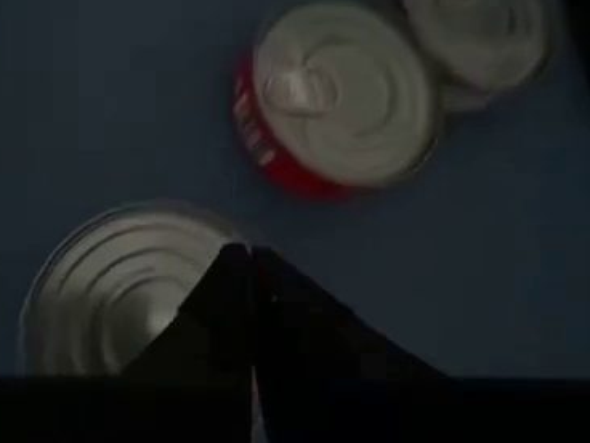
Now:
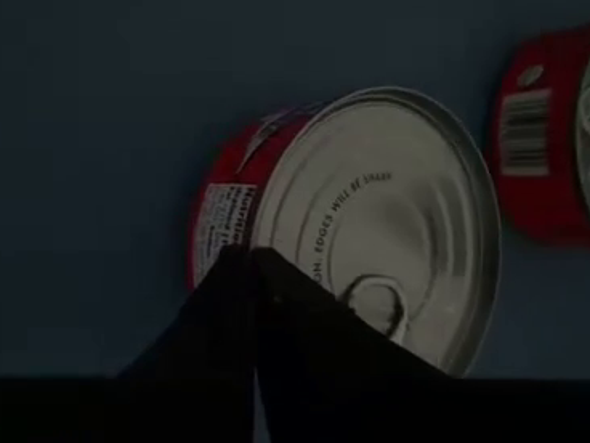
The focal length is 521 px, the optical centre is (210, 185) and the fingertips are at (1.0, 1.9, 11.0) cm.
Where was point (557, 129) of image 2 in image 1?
[259, 124]
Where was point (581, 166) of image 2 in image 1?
[293, 143]
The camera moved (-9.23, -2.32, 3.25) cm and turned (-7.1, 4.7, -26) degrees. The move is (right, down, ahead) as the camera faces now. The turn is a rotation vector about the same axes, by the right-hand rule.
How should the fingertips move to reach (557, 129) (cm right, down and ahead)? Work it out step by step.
Match in image 1: (259, 124)
Lens distortion: small
Without the rotation = (259, 124) rotated by (7.1, -4.7, 26) degrees = (255, 79)
Shift in x = 255 - 557 = -302 px
Pixels from centre = 255 - 210 = 45 px
Depth = (focal length · move right - pixels from centre · move ahead) / shift = (521 · (-9.23) - 45 · 3.25) / (-302) = (-4808.83 - 146.25) / (-302) = -4955.08 / (-302) = 16.4 cm
Right of the camera = (x - centre x) · depth / focal length = (557 - 210) · 16.4 / 521 = 10.9 cm
Down from the camera = (y - centre y) · depth / focal length = (129 - 185) · 16.4 / 521 = -1.8 cm
From the fingertips = (right, down, depth) - fingertips = (10.9, -1.8, 16.4) - (1.0, 1.9, 11.0) = (9.9, -3.7, 5.4) cm
If I closed now, would that point be between the fingertips? no
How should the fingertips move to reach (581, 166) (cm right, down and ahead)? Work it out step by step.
Match in image 1: (293, 143)
Lens distortion: small
Without the rotation = (293, 143) rotated by (7.1, -4.7, 26) degrees = (276, 112)
Shift in x = 276 - 581 = -305 px
Pixels from centre = 276 - 210 = 66 px
Depth = (focal length · move right - pixels from centre · move ahead) / shift = (521 · (-9.23) - 66 · 3.25) / (-305) = (-4808.83 - 214.5) / (-305) = -5023.33 / (-305) = 16.5 cm
Right of the camera ≈ 11.9 cm
Down from the camera ≈ -0.6 cm
From the fingertips = (right, down, depth) - fingertips = (11.9, -0.6, 16.5) - (1.0, 1.9, 11.0) = (10.9, -2.5, 5.5) cm
If I closed now, would that point be between the fingertips? no
